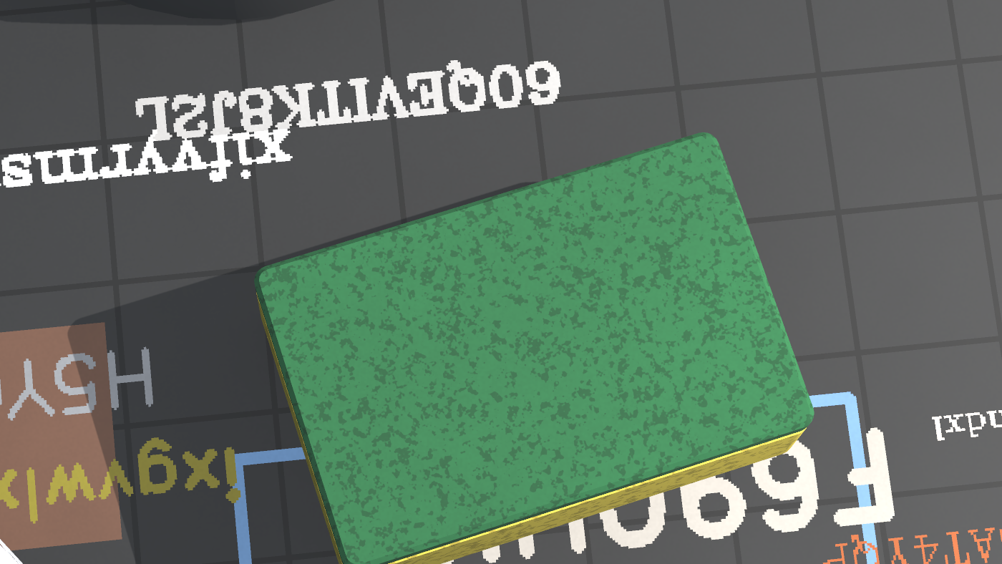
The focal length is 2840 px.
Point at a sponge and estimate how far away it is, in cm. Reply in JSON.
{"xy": [533, 357], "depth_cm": 56.4}
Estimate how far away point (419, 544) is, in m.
0.56
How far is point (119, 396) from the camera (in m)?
0.59
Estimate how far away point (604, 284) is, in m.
0.57
